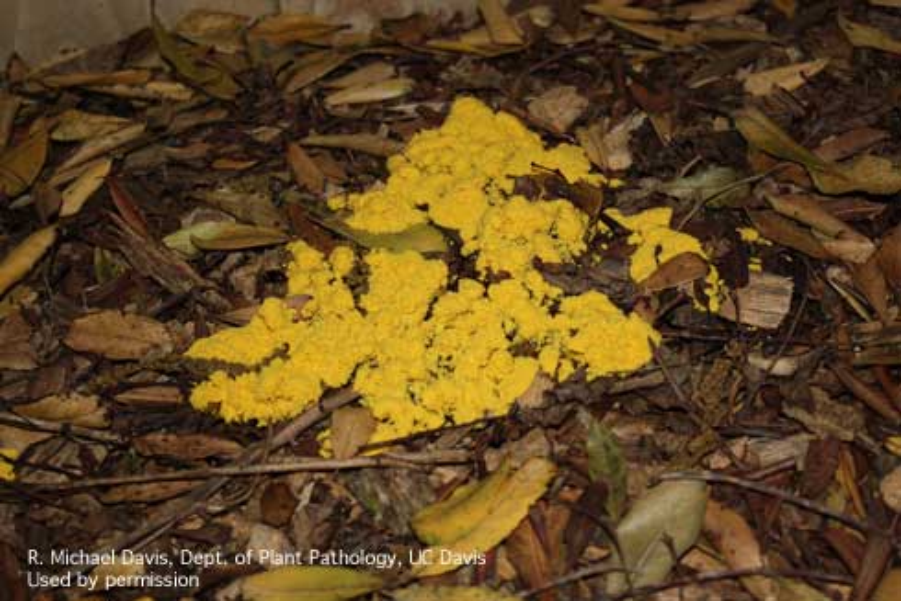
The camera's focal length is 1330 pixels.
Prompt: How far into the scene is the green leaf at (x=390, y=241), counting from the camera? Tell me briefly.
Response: It's roughly 720 millimetres from the lens.

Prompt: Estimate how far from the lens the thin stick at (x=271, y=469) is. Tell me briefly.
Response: That's 656 millimetres.

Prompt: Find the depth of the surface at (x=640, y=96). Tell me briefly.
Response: Approximately 806 millimetres.

